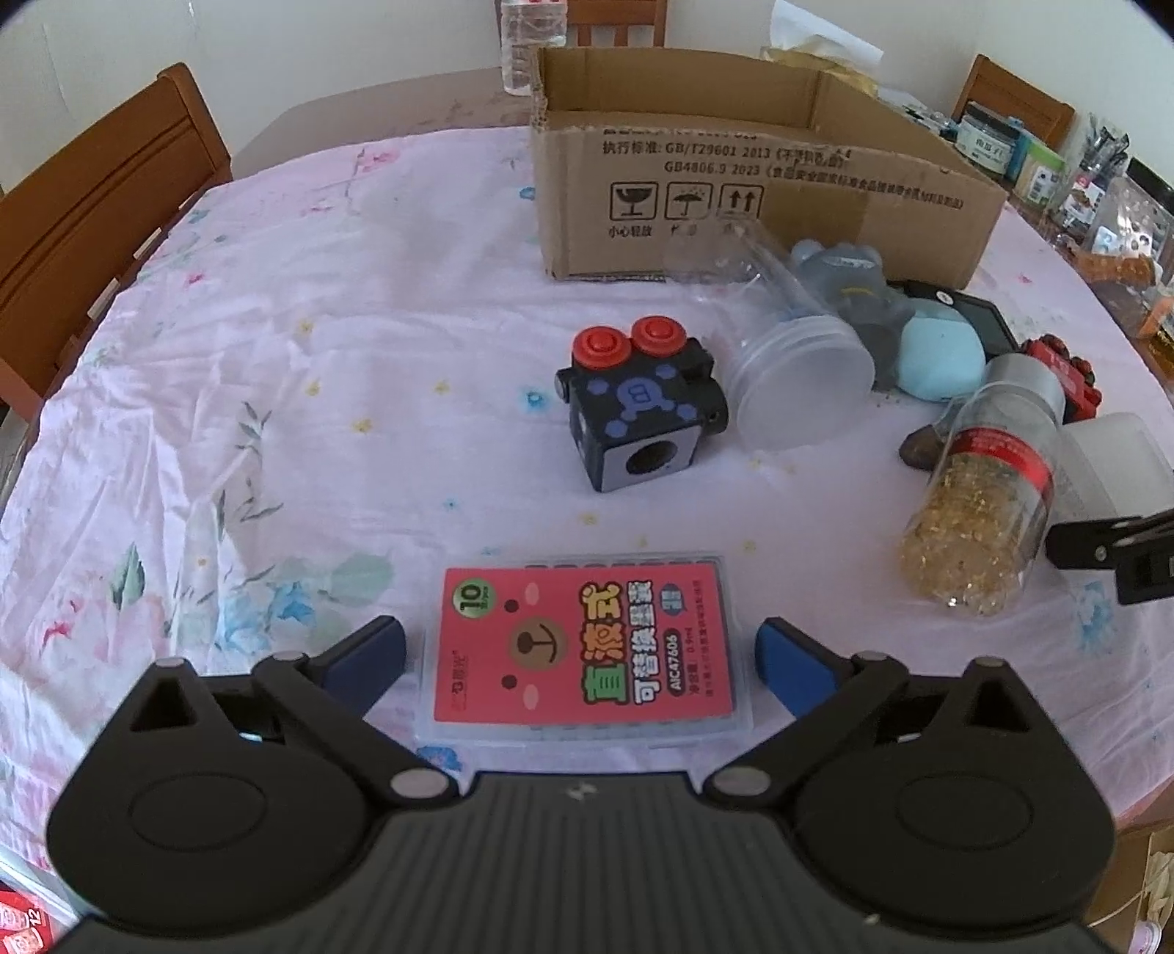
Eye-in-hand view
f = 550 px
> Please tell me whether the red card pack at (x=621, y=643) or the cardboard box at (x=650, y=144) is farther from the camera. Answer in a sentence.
In terms of distance to the camera, between the red card pack at (x=621, y=643) and the cardboard box at (x=650, y=144) the larger belongs to the cardboard box.
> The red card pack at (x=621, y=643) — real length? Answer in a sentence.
The maximum extent of the red card pack at (x=621, y=643) is roughly 83 mm.
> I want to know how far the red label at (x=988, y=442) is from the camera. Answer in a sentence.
The red label at (x=988, y=442) lies at roughly 135 mm from the camera.
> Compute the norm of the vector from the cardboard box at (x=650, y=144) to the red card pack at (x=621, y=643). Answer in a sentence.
Measured point to point, the cardboard box at (x=650, y=144) and the red card pack at (x=621, y=643) are 183 mm apart.
